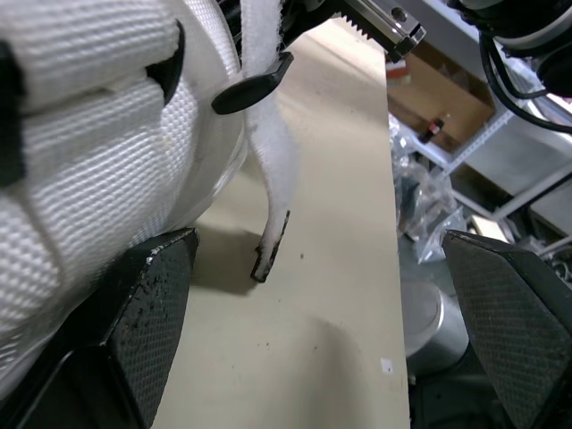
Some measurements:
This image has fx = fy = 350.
<question>Which is at a greater distance from the camera, the spot at (507, 269) or the spot at (344, 83)?</question>
<answer>Farther: the spot at (344, 83)</answer>
<question>Determine whether the spot at (210, 51) is located at a distance greater than 17 centimetres from the camera.</question>
<answer>no</answer>
<question>Could you tell me how far apart the spot at (210, 51) and the spot at (486, 62) really are (cm)?</question>
<answer>They're about 24.1 centimetres apart.</answer>
<question>The spot at (59, 299) is how far from the camera (cm)?</question>
<answer>Roughly 6.0 centimetres from the viewpoint.</answer>
<question>distance from camera to the spot at (486, 62) (cm)?</question>
<answer>24.8 centimetres, roughly.</answer>
